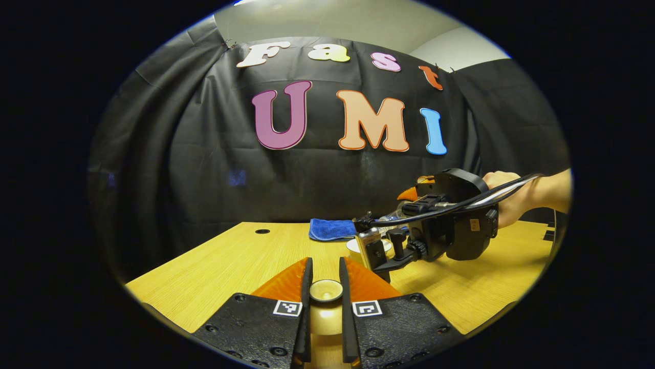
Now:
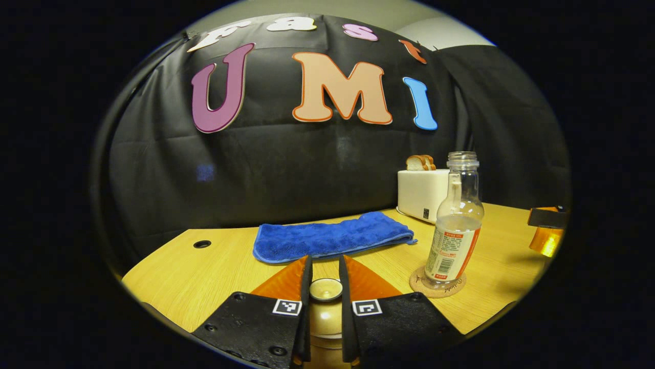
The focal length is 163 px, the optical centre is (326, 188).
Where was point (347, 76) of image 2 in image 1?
[376, 112]
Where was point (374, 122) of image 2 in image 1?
[395, 150]
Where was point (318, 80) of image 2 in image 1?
[356, 116]
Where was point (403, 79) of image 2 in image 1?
[420, 110]
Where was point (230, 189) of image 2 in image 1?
[286, 193]
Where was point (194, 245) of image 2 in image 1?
[256, 231]
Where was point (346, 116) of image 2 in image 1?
[374, 145]
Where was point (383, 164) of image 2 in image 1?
[400, 182]
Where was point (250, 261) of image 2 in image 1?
[308, 244]
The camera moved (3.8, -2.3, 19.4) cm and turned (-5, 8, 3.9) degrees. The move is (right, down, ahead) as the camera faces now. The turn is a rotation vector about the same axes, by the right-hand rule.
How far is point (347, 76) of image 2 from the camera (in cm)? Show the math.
In image 1: (376, 112)
Lens distortion: too large to triangulate
Depth by eye ≈ 41.3 cm
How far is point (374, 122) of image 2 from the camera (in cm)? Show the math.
In image 1: (395, 150)
Lens distortion: too large to triangulate
Depth by eye ≈ 46.9 cm
